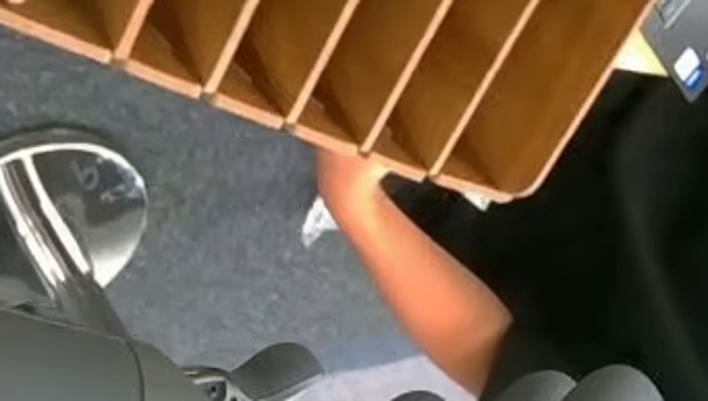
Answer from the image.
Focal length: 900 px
Please compute the straight-line distance between the spot at pixel column 260, row 82 and the spot at pixel column 376, row 9. Give it in millimetres. Roughly is fine.
40
Find the distance between the spot at pixel column 484, row 175 and the spot at pixel column 642, row 140. Give it in millimetres. Roughly is fine.
570
Looking at this photo, what's the depth of the spot at pixel column 484, row 175 (millimetres)? Roughly is fine.
290
